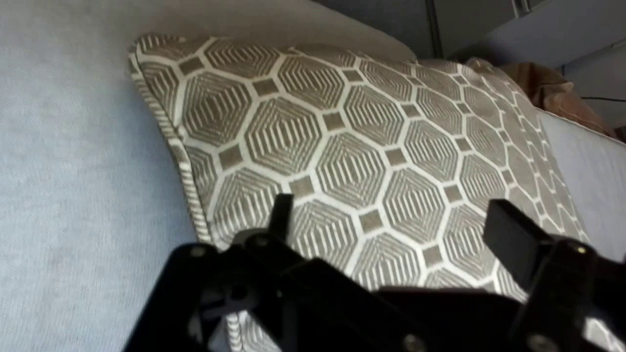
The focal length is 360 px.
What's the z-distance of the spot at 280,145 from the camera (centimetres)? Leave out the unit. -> 21
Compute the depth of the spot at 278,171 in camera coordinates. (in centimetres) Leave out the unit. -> 20
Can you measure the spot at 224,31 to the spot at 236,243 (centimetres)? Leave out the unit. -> 27
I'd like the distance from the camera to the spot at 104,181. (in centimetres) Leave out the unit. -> 25
